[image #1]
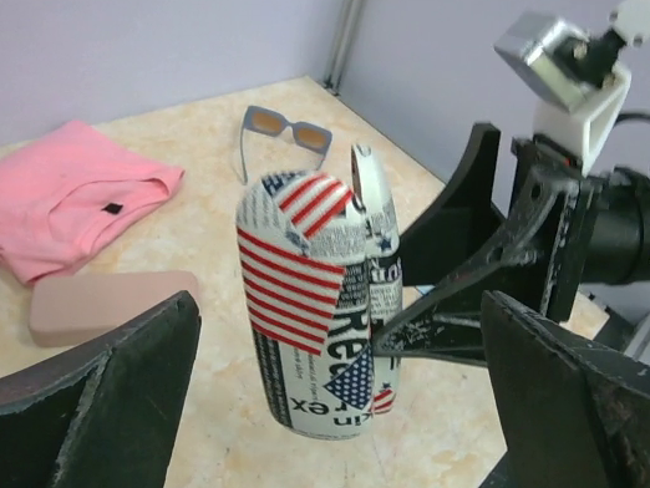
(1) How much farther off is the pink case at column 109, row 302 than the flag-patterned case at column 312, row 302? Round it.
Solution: 28 centimetres
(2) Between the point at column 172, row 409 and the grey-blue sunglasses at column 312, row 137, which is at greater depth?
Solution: The grey-blue sunglasses at column 312, row 137
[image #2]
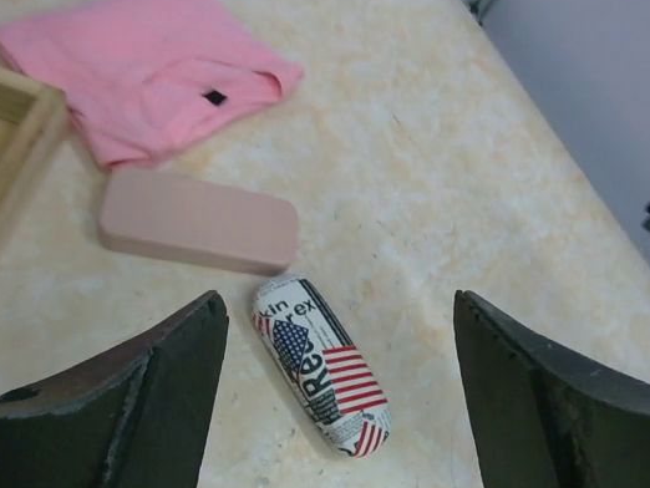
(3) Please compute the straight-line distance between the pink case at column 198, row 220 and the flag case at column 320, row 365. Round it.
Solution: 16 centimetres
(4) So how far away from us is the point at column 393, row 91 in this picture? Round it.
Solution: 63 centimetres
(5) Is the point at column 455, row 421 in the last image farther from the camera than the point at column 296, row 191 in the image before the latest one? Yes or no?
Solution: Yes
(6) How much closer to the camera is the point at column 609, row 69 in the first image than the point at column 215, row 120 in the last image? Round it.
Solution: 28 centimetres
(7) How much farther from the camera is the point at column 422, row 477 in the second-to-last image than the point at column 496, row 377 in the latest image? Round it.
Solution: 38 centimetres
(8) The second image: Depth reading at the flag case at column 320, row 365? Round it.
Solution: 38 centimetres
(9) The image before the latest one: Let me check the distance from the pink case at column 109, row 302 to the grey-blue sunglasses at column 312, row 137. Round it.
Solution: 43 centimetres
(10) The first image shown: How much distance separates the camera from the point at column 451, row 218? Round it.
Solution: 29 centimetres
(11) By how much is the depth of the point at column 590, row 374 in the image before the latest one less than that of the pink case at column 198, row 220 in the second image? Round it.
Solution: 33 centimetres
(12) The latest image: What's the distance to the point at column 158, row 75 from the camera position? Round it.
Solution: 47 centimetres
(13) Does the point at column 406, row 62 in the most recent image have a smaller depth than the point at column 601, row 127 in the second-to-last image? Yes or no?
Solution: No
